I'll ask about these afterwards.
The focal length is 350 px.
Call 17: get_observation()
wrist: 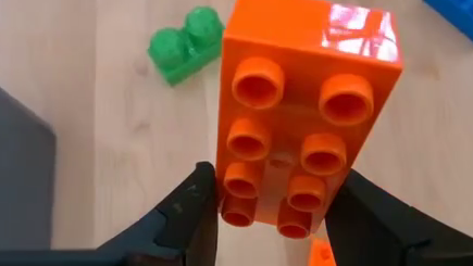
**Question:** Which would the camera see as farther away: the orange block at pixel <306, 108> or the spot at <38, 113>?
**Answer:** the spot at <38, 113>

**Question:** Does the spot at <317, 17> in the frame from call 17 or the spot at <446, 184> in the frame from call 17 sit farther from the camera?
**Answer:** the spot at <446, 184> in the frame from call 17

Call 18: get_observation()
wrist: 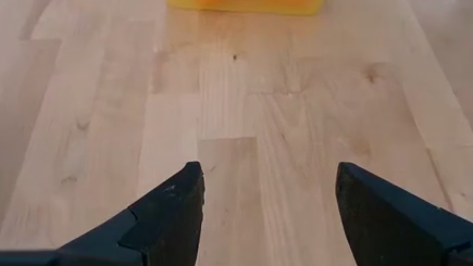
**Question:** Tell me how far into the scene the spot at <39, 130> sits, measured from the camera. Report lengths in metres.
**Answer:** 0.294 metres

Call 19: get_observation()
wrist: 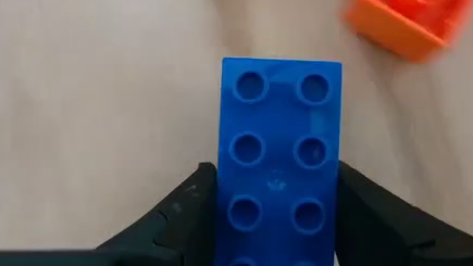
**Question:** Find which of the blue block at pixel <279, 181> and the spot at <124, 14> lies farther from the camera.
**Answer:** the spot at <124, 14>

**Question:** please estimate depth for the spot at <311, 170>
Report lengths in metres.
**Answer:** 0.090 metres

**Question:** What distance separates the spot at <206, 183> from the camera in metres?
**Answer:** 0.090 metres

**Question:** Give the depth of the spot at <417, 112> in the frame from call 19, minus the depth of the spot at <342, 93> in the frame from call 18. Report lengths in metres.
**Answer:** -0.195 metres

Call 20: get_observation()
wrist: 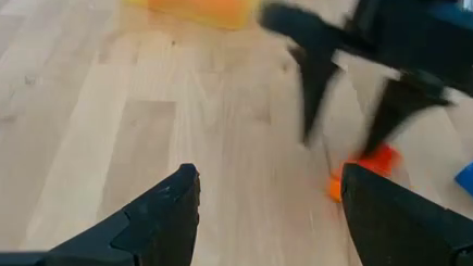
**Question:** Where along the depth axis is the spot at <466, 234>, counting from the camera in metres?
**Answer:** 0.064 metres

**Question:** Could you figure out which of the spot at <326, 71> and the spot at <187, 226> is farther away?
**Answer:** the spot at <326, 71>

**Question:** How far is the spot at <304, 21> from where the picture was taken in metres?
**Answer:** 0.229 metres

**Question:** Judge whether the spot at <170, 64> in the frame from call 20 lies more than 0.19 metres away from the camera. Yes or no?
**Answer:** yes

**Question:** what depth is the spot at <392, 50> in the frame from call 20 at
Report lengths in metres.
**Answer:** 0.229 metres

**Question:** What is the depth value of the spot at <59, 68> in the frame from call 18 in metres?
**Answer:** 0.332 metres

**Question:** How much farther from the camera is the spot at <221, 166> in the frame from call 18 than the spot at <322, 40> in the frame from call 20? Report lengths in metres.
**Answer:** 0.043 metres

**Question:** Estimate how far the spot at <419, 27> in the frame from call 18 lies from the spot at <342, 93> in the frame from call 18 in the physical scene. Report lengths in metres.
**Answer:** 0.132 metres

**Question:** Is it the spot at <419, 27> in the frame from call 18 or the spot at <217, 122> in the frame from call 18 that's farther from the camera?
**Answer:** the spot at <419, 27> in the frame from call 18

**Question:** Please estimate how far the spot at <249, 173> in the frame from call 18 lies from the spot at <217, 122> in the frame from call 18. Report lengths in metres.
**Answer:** 0.055 metres

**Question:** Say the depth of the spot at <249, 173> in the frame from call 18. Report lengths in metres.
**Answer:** 0.275 metres

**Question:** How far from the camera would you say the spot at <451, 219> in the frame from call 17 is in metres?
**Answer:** 0.244 metres

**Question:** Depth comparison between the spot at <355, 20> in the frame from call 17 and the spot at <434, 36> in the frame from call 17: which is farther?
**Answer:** the spot at <434, 36> in the frame from call 17

